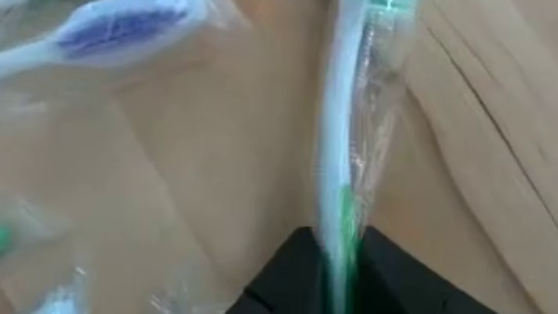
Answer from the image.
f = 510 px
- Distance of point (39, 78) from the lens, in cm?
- Approximately 11.7 cm.
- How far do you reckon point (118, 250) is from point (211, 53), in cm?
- I'd say 4.8 cm.
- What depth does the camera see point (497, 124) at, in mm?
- Roughly 108 mm.
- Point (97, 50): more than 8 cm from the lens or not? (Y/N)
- Y
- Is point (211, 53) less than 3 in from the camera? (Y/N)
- N
